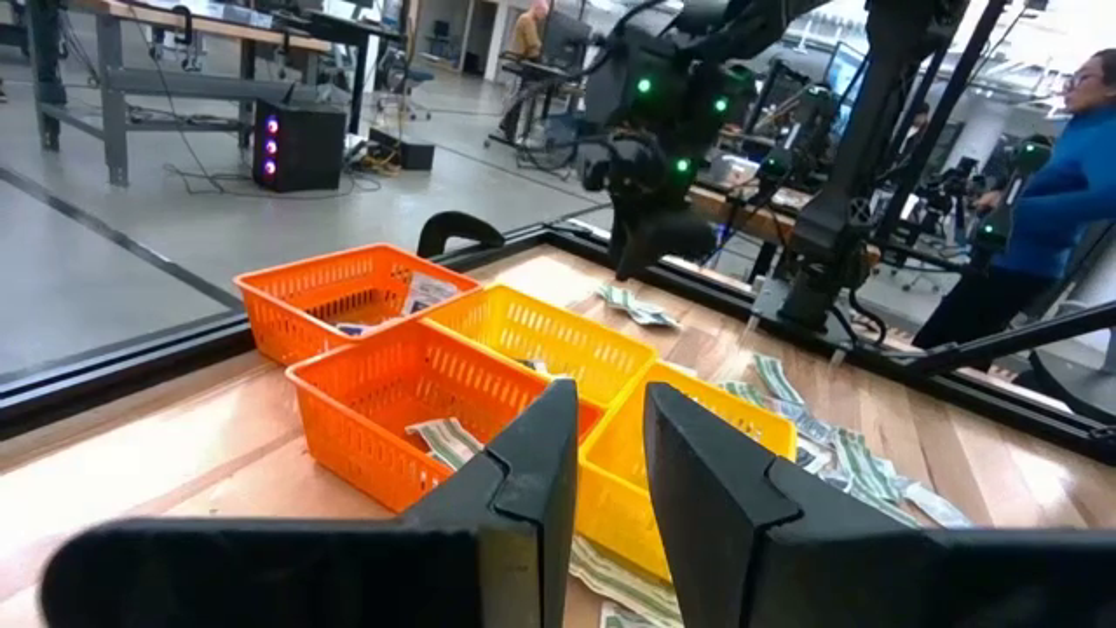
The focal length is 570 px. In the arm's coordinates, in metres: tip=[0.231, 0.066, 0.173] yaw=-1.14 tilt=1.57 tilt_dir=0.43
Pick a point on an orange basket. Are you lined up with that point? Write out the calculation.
Orange basket: pixel (346, 286)
Spot straight below the gripper: below the image
Gap right in the image ≈ -0.167 m
Gap up in the image ≈ 0.356 m
Image right, in the arm's axes = (cos(yaw), sin(yaw)) = (cos(-1.14), sin(-1.14)) = (0.418, -0.909)
Image up, in the arm's axes = (-sin(yaw), cos(yaw)) = (0.909, 0.418)
Move = gap right · image right + gap up · image up = -0.167 · (0.418, -0.909) + 0.356 · (0.909, 0.418) = (0.254, 0.301) m
Goal = tip + move = (0.231, 0.066) + (0.254, 0.301) = (0.485, 0.367) m
Distance to move = √(0.254² + 0.301²) = 0.394 m
Lined up (within 0.02 m)? 0.394 ≥ 0.02, so no
